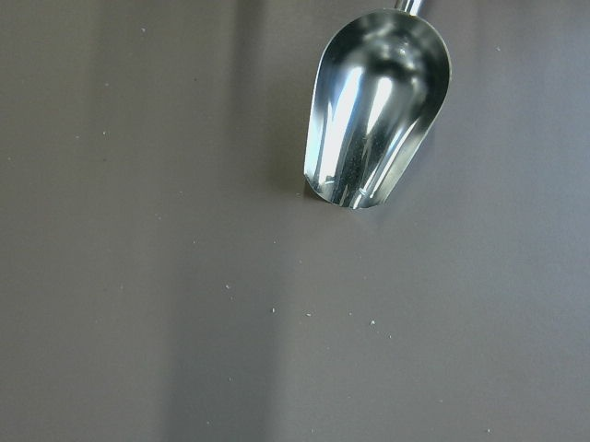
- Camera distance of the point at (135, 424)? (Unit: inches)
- It's 13.7 inches away.
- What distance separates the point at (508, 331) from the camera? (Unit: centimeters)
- It's roughly 33.1 centimeters from the lens.
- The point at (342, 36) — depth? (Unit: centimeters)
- Roughly 31.3 centimeters from the viewpoint.
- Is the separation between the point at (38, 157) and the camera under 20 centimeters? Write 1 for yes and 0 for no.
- 0
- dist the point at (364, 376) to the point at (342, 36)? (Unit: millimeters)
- It's about 261 millimeters.
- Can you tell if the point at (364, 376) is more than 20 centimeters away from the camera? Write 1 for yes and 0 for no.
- 1
